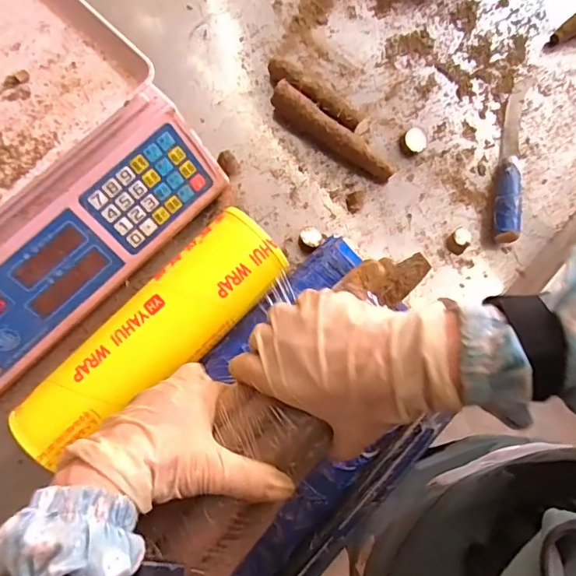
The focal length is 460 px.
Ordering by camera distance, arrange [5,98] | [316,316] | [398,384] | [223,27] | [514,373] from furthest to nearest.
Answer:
[223,27]
[5,98]
[316,316]
[398,384]
[514,373]

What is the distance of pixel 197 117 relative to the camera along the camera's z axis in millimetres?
538

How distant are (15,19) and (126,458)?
411mm

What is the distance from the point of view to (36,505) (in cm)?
25.8

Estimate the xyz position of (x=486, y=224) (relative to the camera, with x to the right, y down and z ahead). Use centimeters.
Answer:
(22.0, -7.0, 51.5)

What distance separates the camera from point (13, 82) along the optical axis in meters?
0.409

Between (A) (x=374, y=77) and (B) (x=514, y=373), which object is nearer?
(B) (x=514, y=373)

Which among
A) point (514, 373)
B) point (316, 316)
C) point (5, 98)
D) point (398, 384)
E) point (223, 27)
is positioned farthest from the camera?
point (223, 27)

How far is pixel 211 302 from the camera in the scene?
414 mm

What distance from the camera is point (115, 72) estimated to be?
414 millimetres

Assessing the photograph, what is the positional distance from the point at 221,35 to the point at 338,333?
0.446 m

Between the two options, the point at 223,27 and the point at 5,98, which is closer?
the point at 5,98

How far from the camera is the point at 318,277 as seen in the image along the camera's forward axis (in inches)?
17.50

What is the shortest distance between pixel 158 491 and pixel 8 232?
0.914ft

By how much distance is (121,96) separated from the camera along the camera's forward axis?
410 mm

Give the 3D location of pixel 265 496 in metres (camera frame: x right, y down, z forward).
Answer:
(-0.014, 0.136, 0.302)

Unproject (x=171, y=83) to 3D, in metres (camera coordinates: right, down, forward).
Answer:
(-0.137, -0.240, 0.545)

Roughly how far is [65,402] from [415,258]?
1.020 ft

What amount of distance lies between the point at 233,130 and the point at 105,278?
22.3 cm

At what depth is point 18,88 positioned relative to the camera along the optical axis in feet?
1.337

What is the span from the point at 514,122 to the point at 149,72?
0.410 meters

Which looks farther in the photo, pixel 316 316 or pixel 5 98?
pixel 5 98

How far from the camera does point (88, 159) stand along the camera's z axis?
0.422m
